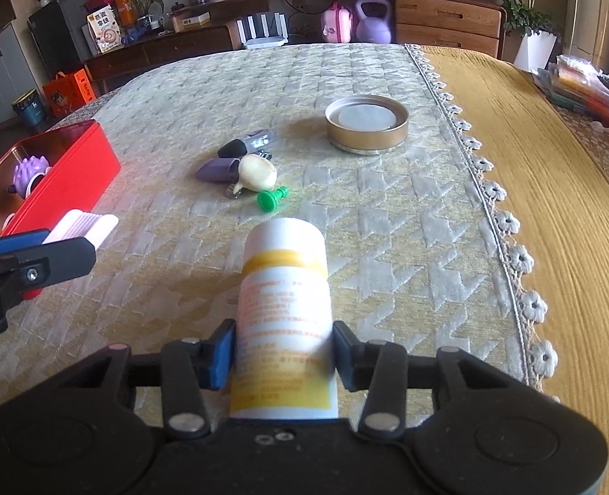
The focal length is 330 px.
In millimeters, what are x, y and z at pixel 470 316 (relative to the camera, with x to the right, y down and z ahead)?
(96, 39, 171)

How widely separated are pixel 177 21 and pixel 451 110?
5.813ft

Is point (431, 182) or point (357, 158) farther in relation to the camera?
point (357, 158)

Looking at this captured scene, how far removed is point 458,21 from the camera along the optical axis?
111.9 centimetres

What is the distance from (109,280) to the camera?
214 mm

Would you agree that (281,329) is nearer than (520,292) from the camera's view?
Yes

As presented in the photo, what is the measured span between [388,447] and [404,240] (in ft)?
0.57

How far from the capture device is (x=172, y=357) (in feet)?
0.27

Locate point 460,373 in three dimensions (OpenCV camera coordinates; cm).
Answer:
(4.0, 3.2, 7.4)

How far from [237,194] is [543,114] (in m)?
0.39

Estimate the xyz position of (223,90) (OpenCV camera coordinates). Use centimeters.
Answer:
(-10.9, -21.5, 40.9)

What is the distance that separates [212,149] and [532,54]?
163.2cm

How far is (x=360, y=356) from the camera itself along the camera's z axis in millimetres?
96

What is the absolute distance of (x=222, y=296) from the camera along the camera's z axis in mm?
197

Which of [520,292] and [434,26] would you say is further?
[434,26]

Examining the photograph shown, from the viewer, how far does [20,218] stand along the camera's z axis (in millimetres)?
189

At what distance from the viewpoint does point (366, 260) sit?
0.20 m

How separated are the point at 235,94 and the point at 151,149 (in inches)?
5.36

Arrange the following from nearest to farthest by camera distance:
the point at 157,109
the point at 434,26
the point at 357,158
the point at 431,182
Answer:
the point at 431,182
the point at 357,158
the point at 157,109
the point at 434,26

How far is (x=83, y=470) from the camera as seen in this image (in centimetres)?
3.5

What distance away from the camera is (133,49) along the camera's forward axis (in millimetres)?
1561

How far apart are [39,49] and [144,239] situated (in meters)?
2.77

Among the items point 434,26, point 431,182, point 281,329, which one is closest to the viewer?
point 281,329
